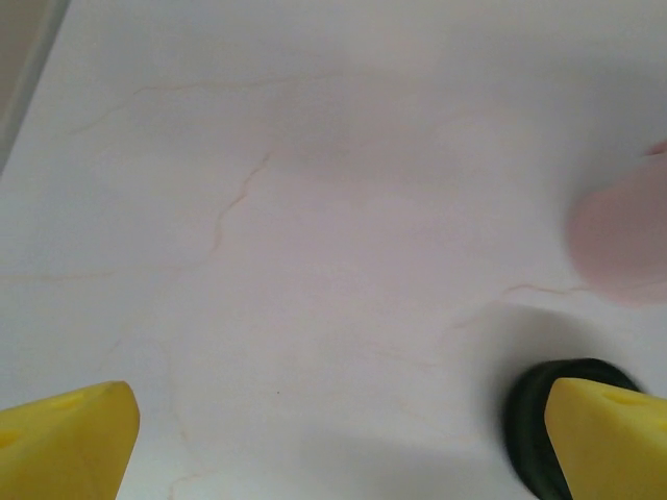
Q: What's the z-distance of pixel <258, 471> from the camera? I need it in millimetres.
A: around 270 mm
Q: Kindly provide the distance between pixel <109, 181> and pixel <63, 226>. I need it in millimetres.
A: around 48 mm
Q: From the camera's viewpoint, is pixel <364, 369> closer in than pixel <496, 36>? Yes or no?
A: yes
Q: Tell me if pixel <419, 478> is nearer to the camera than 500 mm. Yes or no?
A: yes
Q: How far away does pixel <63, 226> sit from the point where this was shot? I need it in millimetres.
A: around 310 mm
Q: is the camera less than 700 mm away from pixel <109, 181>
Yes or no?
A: yes
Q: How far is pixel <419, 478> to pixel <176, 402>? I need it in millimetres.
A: around 171 mm
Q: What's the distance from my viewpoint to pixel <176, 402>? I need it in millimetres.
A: around 280 mm
